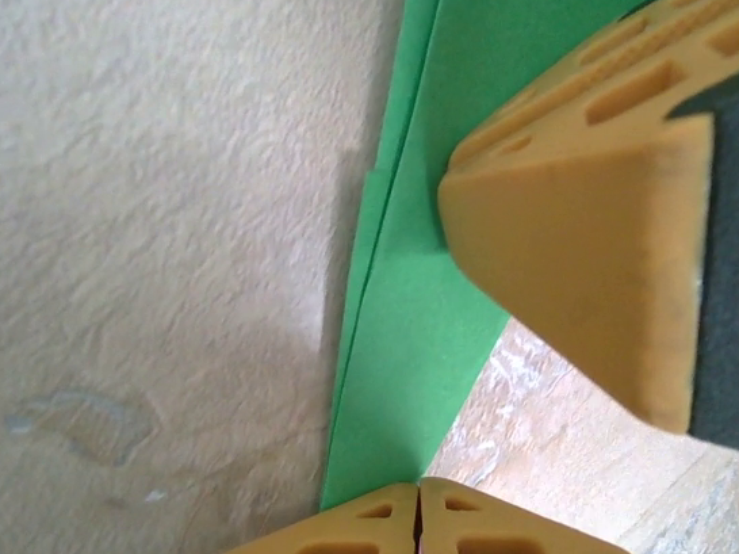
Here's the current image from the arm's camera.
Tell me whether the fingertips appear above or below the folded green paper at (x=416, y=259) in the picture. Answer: Below.
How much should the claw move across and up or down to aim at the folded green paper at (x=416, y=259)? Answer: Right by 0.0 inches and up by 1.7 inches.
